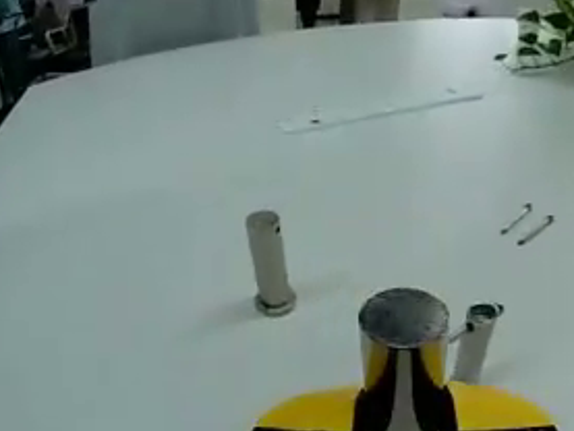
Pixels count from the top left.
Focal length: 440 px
(1) Looking at this photo, what's the depth of the spot at (83,202)?
1: 22 cm
2: 12 cm
3: 41 cm
Solution: 3
(2) Check whether the spot at (226,411) lies at a greater depth than the spot at (552,129).
1: Yes
2: No
Solution: 2
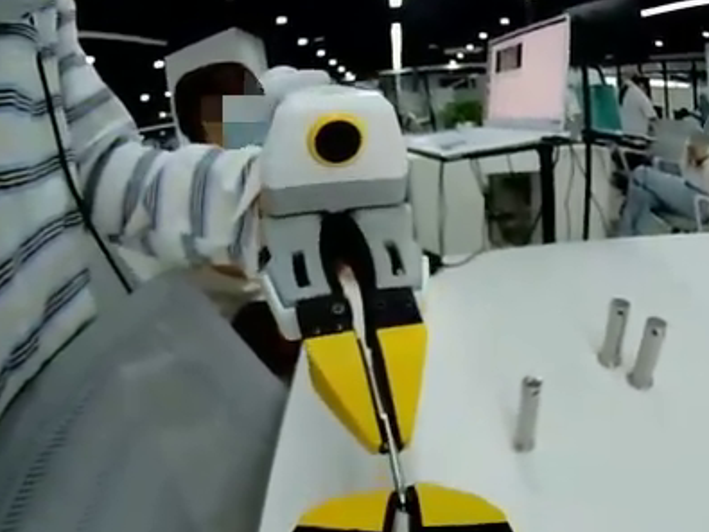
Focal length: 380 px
(3) Looking at this photo, what's the depth of the spot at (101,178)?
1: 17 cm
2: 9 cm
3: 29 cm
4: 5 cm
Solution: 3
(4) Check whether the spot at (196,367) lies at a greater depth than the spot at (316,211).
1: Yes
2: No
Solution: 1
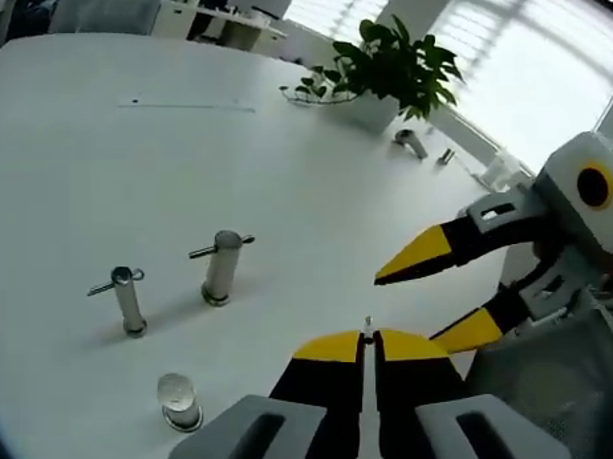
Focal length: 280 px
(5) Looking at this photo, what's the depth of the spot at (459,84)?
1: 115 cm
2: 555 cm
3: 329 cm
4: 195 cm
Solution: 4
(6) Check whether the spot at (366,398) lies at a greater depth than the spot at (313,280).
1: No
2: Yes
Solution: 1
